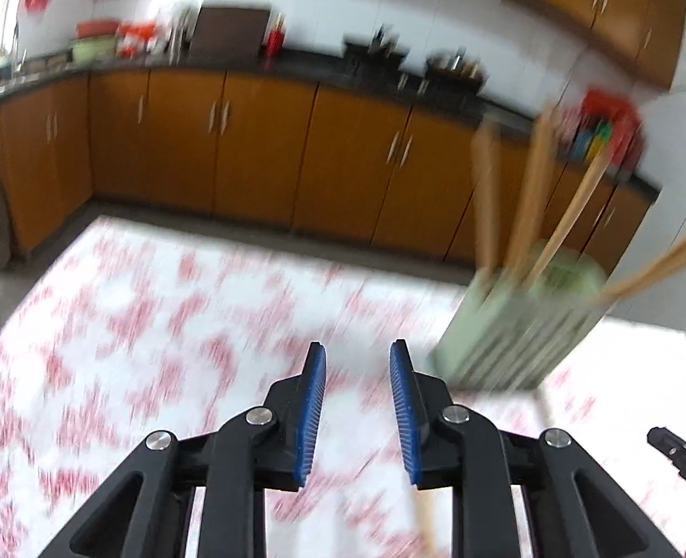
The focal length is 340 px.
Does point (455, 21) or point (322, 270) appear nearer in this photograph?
point (322, 270)

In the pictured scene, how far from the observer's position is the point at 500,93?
1.535 m

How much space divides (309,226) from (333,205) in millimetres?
155

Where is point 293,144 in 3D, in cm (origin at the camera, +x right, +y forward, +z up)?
(-20.1, 126.7, 53.5)

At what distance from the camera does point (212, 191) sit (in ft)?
4.600

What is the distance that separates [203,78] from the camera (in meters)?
1.078

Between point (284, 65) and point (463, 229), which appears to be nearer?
point (284, 65)

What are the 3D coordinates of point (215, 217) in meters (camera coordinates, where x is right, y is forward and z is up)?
(-0.605, 1.492, 0.287)

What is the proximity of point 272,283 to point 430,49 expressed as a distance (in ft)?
5.562

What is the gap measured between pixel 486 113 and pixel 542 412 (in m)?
1.475

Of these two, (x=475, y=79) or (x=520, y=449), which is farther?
(x=475, y=79)

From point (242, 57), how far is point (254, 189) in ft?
2.181

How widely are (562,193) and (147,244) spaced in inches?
64.68

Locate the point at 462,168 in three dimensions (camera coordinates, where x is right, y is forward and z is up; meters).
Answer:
(0.499, 1.297, 0.460)

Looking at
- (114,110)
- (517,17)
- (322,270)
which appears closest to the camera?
(322,270)

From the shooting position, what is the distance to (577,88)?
1431 millimetres

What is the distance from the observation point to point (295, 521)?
0.186 meters

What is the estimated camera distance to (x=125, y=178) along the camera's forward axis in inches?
53.07

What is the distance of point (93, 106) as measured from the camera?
1098 mm

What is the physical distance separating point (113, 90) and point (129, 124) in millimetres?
190

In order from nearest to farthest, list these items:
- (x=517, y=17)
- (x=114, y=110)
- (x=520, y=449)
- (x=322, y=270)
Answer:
(x=520, y=449), (x=322, y=270), (x=114, y=110), (x=517, y=17)

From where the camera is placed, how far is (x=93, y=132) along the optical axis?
1.181 metres

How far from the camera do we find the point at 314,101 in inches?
45.38
